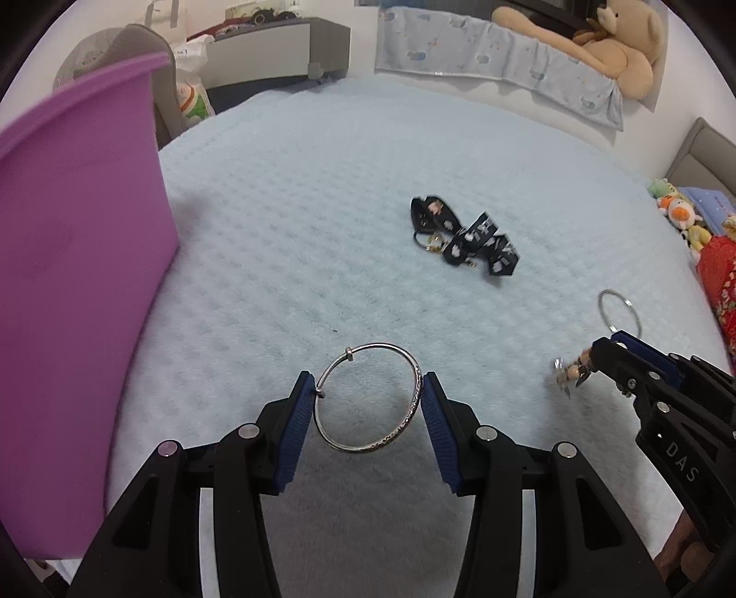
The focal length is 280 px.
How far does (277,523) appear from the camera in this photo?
4.25 inches

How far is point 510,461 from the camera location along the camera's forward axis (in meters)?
0.060

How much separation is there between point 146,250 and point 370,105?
63.4 cm

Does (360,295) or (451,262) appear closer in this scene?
(360,295)

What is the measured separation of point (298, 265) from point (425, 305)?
0.103m

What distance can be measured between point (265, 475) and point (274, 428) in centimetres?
1.9

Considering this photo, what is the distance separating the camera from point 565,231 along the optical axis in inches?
11.47

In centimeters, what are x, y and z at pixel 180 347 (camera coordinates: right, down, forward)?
(-13.1, 2.8, 16.4)

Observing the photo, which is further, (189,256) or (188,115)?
(188,115)

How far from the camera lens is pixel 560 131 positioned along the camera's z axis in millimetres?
821

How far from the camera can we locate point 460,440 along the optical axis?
2.89 inches

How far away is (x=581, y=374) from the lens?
14.1 cm

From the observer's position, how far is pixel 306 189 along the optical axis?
0.944 feet

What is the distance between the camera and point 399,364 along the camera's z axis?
0.173m

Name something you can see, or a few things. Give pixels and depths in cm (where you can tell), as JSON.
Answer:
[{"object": "silver bangle", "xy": [368, 398]}, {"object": "bed", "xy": [322, 193], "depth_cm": 28.4}, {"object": "purple bin", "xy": [69, 258]}]

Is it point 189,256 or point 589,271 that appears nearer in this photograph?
point 189,256

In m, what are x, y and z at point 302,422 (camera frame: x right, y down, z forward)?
(-0.025, 0.044, 0.099)

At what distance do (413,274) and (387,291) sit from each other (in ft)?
0.098
